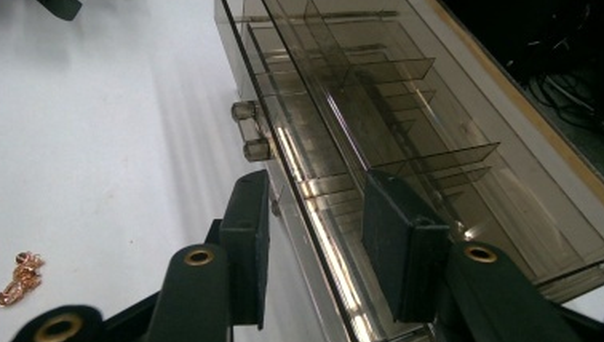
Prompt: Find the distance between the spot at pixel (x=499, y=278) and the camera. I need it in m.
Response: 0.062

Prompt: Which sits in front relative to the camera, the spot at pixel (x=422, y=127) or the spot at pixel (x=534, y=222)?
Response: spot at pixel (x=534, y=222)

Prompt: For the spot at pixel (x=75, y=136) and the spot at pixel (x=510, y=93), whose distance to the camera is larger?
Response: spot at pixel (x=75, y=136)

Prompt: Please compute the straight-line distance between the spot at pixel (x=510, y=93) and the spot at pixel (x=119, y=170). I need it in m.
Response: 0.258

